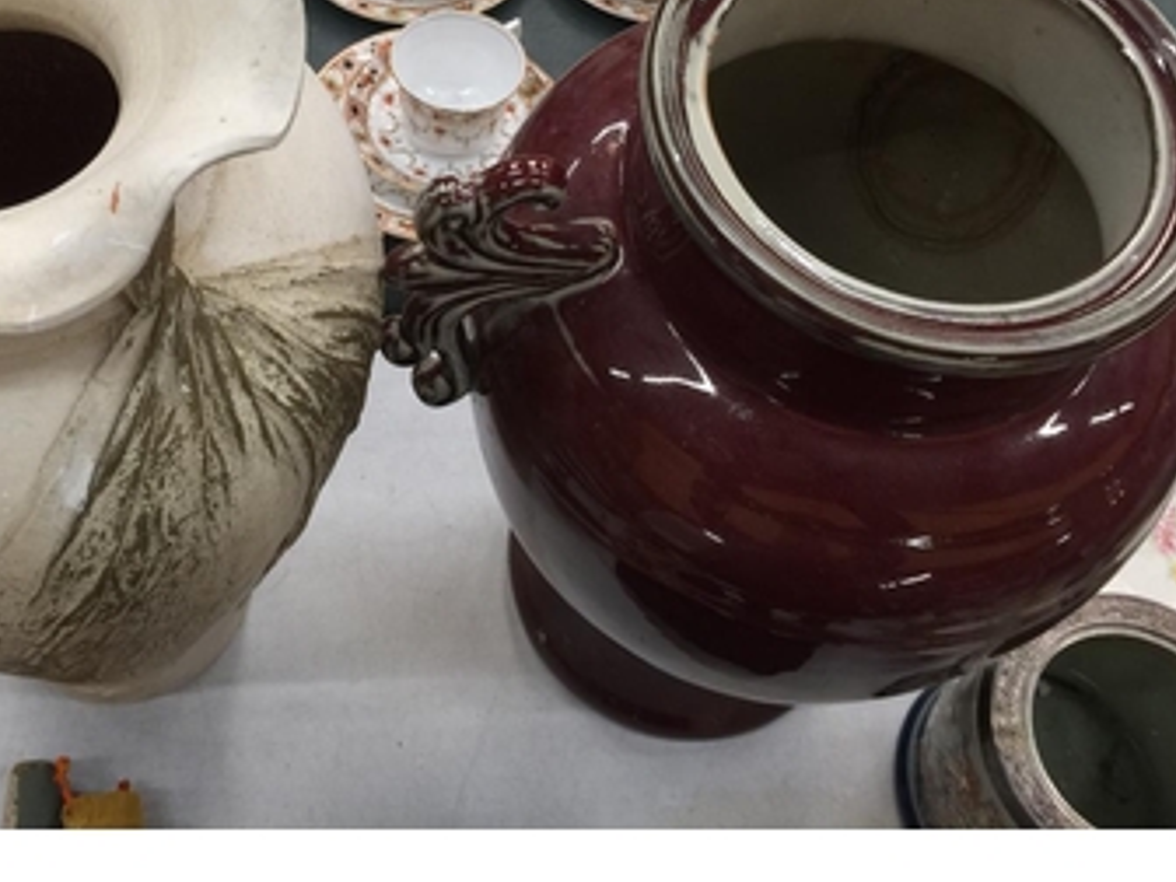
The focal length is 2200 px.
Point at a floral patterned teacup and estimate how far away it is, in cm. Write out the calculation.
Position in the image: (456, 82)
Edge pixels: (449, 159), (460, 12)
Size in pixels = √((460 - 449)² + (159 - 12)²) = 147 px
True size ≈ 8.5 cm
Depth = focal length × true size / size in pixels = 2200 × 8.5 / 147 = 127.2 cm
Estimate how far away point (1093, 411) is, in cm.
87.8
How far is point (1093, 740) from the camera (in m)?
1.033
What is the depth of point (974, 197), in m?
0.969
